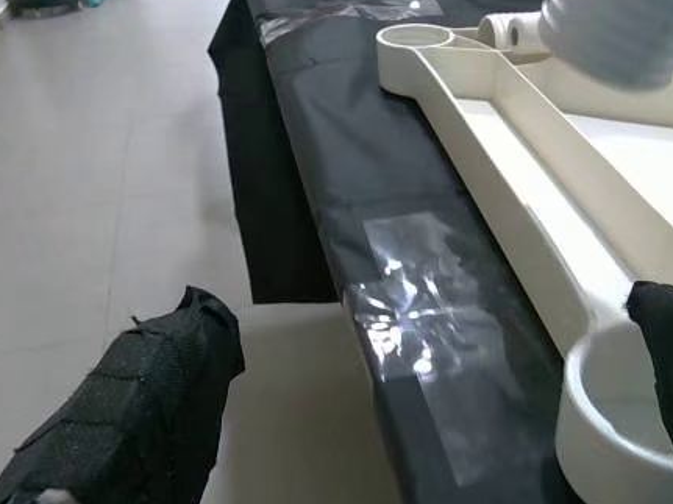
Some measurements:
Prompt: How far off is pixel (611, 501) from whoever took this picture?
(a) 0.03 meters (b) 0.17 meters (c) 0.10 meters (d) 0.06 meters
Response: (b)

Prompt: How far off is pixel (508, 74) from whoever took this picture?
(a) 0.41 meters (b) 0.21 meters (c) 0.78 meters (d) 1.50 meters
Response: (a)

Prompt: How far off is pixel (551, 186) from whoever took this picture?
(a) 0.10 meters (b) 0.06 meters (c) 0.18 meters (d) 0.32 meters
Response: (d)

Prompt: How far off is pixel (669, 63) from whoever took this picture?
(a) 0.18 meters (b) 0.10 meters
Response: (a)

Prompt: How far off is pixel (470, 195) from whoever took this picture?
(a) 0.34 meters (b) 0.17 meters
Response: (a)

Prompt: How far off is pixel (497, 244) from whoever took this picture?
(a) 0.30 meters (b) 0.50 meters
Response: (a)

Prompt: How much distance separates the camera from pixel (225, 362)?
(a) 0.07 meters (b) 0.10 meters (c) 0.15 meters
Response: (b)

